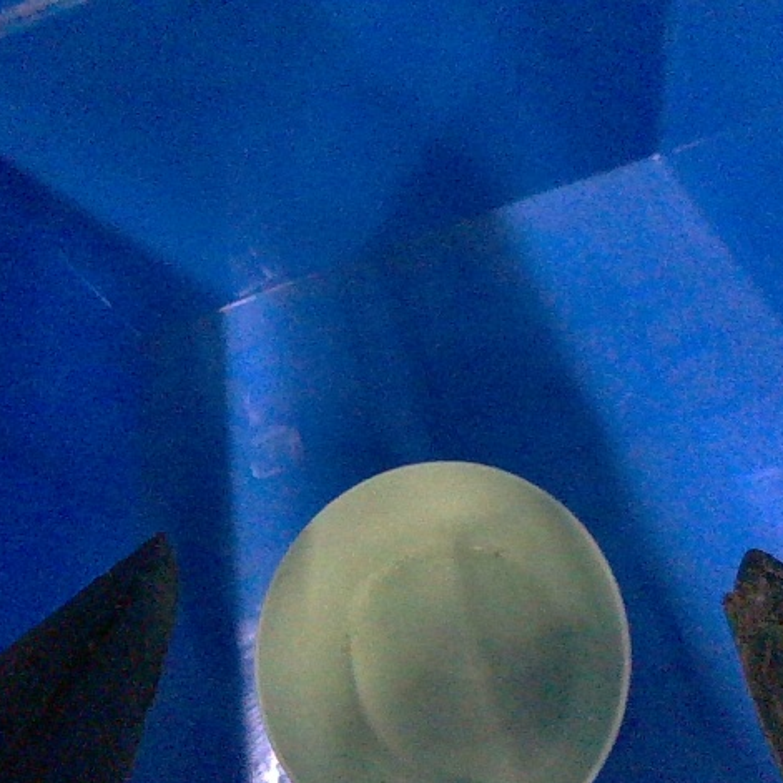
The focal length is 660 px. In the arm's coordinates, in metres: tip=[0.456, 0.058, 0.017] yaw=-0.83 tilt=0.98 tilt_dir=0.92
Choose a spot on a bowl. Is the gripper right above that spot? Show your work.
Bowl: pixel (441, 640)
Spot straight below the gripper: (529, 653)
Gap right in the image ≈ -0.033 m
Gap up in the image ≈ 0.005 m
Image right, in the arm's axes = (cos(yaw), sin(yaw)) = (cos(-0.83), sin(-0.83)) = (0.675, -0.738)
Image up, in the arm's axes = (-sin(yaw), cos(yaw)) = (0.738, 0.675)
Move = gap right × image right + gap up × image up = -0.033 × (0.675, -0.738) + 0.005 × (0.738, 0.675) = (-0.019, 0.028) m
Target = tip + move = (0.456, 0.058) + (-0.019, 0.028) = (0.437, 0.086) m
Distance to move = √((-0.019)² + 0.028²) = 0.034 m
Lined up (within 0.02 m)? 0.034 ≥ 0.02, so no
